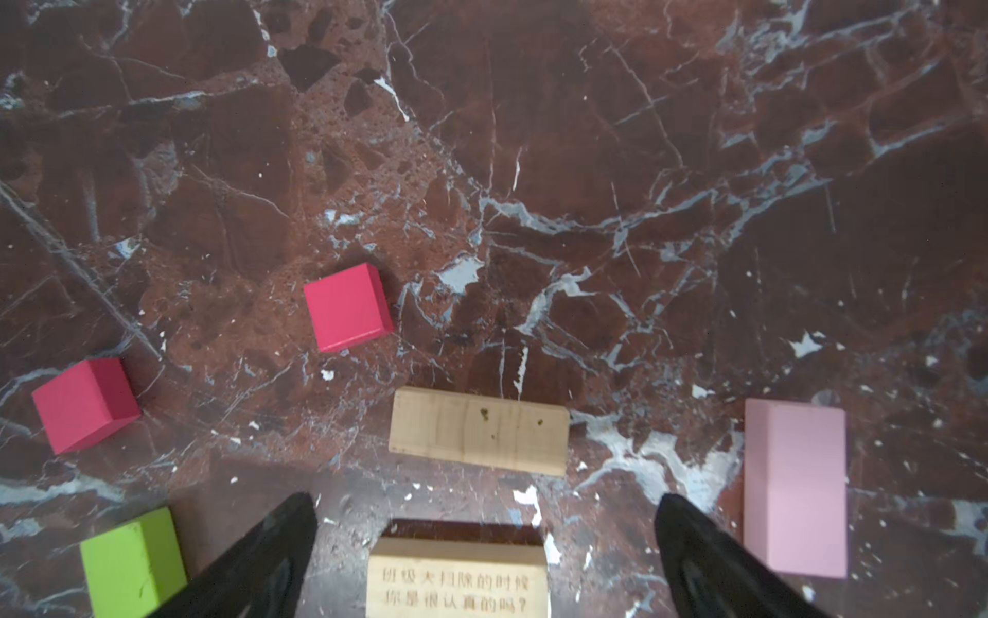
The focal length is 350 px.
(1) To head to the pale pink bar, should the red cube at (x=348, y=305) move down or up in the image?
Solution: down
(2) As the image shows it, is the red cube at (x=348, y=305) left or right of the pale pink bar?
Solution: left
(3) Is a gripper opening of 2 inches too small to fit around the red cube at (x=348, y=305)?
Solution: no
